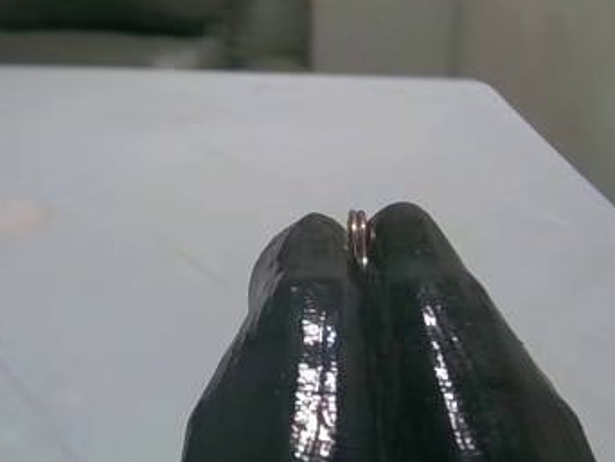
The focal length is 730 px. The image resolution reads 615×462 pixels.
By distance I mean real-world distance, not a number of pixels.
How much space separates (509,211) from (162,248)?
0.225m

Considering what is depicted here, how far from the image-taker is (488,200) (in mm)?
496

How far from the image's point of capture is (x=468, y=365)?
6.6 centimetres

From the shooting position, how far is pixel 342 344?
0.069 metres

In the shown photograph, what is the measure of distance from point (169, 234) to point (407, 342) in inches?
14.18

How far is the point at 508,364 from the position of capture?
0.221ft

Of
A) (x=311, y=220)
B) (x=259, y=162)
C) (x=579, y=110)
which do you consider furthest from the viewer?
(x=579, y=110)

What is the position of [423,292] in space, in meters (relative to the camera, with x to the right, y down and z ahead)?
(0.011, 0.006, 0.073)

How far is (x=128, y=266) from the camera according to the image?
382 millimetres

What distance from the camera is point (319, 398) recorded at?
2.52 inches

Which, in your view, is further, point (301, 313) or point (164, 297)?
point (164, 297)

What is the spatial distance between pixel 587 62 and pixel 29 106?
72.0cm

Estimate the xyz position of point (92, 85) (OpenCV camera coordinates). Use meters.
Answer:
(-0.246, -0.167, 0.826)

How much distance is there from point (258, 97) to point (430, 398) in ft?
2.484

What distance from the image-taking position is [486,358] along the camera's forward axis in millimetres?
67

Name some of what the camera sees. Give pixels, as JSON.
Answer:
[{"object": "small ring", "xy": [356, 234]}]

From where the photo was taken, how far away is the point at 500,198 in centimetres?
50.1

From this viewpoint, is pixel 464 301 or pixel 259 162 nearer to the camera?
pixel 464 301
